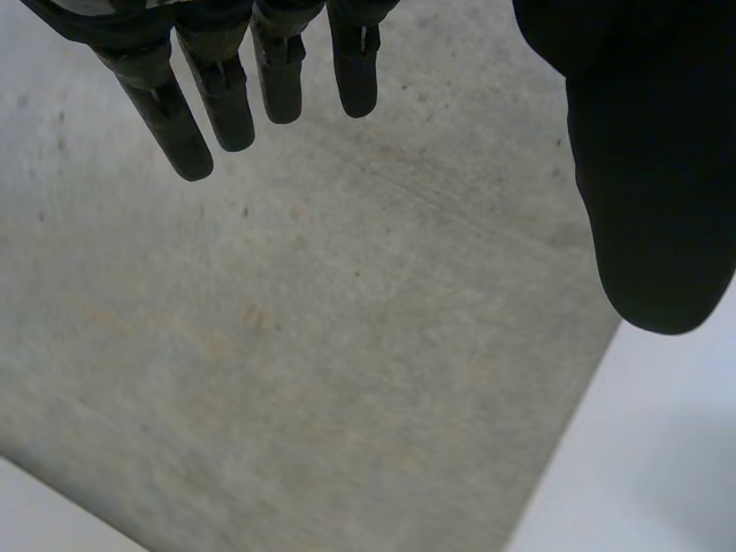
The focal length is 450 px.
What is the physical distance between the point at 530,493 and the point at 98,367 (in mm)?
580

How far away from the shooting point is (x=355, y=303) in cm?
58.3

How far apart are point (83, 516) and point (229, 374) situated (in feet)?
0.848

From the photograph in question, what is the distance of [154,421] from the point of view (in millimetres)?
588

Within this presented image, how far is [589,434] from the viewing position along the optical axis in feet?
1.634

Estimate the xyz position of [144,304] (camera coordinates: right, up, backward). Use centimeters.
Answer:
(-30.0, -3.3, -60.1)

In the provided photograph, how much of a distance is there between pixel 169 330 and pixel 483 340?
16.11 inches

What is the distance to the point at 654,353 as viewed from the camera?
1.496 ft

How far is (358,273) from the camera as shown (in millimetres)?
586

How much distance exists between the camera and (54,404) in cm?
59.8

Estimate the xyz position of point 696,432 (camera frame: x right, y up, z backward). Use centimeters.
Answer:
(25.8, -12.1, -35.2)

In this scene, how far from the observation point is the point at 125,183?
0.615 metres

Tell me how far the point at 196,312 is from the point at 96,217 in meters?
0.195

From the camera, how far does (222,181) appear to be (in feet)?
1.991

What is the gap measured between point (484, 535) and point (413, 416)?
0.167 meters

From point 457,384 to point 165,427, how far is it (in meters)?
0.383

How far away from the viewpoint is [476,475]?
55.6cm

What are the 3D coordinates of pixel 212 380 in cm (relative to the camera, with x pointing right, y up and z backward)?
(-20.5, -13.1, -58.7)
